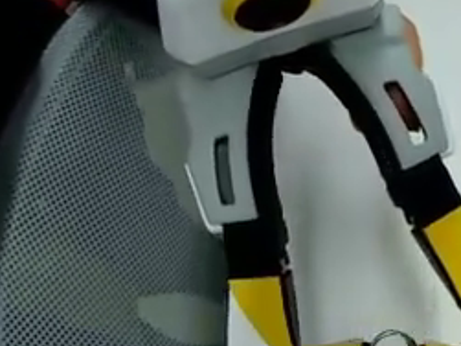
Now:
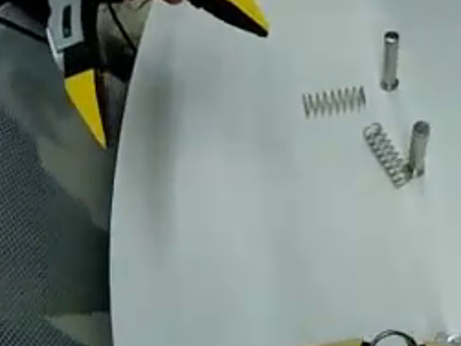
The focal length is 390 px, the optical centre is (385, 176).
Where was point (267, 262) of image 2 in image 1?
[421, 293]
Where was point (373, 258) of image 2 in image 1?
out of view
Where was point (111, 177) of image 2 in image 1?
hidden
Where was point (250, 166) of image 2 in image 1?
hidden
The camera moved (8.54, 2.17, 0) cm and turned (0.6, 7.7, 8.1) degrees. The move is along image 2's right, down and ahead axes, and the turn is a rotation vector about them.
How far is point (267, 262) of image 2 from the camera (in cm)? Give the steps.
Match in image 1: (421, 293)
Lens distortion: too large to triangulate
Depth by eye: about 26.5 cm
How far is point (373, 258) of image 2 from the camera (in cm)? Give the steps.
Match in image 1: out of view, so can't triangulate
Depth by eye: about 26.9 cm
